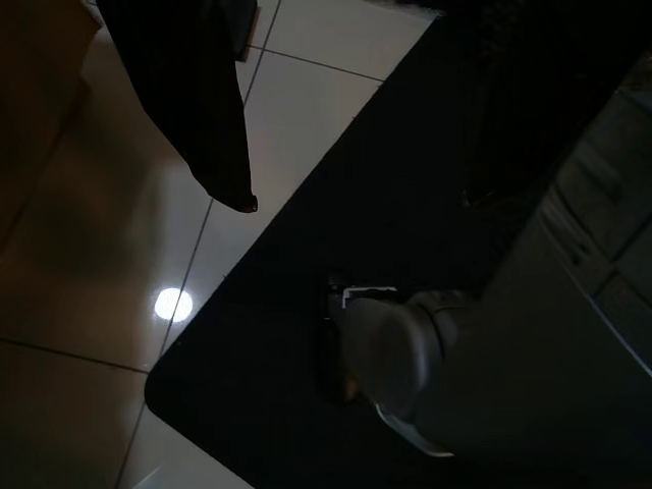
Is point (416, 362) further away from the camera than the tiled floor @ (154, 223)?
no
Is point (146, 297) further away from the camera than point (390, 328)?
yes
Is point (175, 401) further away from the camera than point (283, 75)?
no
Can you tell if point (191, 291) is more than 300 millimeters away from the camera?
yes
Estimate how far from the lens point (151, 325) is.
599 millimeters
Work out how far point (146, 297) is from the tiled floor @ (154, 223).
109 millimeters
